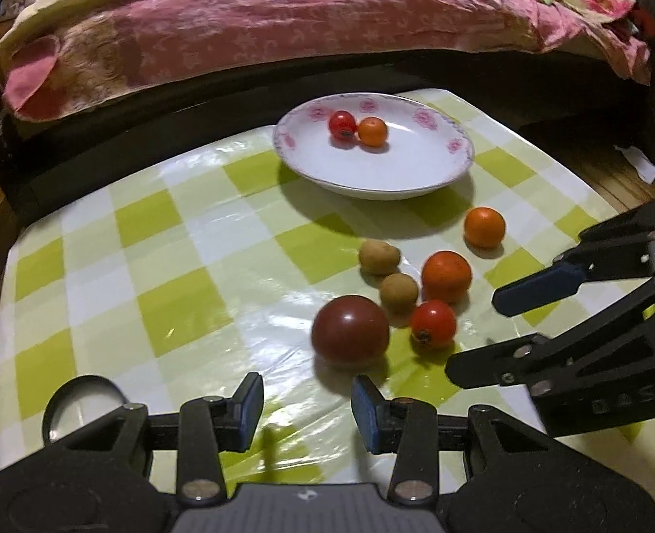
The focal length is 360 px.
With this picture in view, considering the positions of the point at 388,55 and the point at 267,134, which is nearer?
the point at 267,134

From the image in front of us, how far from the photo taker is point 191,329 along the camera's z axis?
0.709 feet

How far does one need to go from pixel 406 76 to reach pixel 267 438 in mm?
451

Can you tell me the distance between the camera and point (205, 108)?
33.7 centimetres

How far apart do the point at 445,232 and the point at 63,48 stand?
1.312ft

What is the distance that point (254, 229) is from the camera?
27.9cm

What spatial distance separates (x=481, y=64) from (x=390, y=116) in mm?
261

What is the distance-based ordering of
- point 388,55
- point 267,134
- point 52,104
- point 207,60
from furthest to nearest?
1. point 388,55
2. point 267,134
3. point 207,60
4. point 52,104

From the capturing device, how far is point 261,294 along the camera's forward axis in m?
0.237

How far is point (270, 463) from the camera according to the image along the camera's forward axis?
0.163 meters

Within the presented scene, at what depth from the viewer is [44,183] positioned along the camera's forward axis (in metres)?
0.275

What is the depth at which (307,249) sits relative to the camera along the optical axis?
0.265m

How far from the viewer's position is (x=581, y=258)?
0.478ft

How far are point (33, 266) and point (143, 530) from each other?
12.51 inches

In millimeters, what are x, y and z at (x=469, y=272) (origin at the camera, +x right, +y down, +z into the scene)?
(93, 2, 223)

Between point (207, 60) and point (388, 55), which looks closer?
point (207, 60)

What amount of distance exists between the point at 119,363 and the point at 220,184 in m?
0.184

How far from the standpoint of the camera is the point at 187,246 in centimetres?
26.5

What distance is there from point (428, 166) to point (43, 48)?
415 millimetres

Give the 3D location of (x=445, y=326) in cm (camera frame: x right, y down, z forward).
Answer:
(6.9, 3.4, 19.9)

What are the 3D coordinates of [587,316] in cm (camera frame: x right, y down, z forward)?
(20.0, 3.3, 22.2)

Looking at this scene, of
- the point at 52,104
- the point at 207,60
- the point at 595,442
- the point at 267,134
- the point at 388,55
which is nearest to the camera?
the point at 595,442
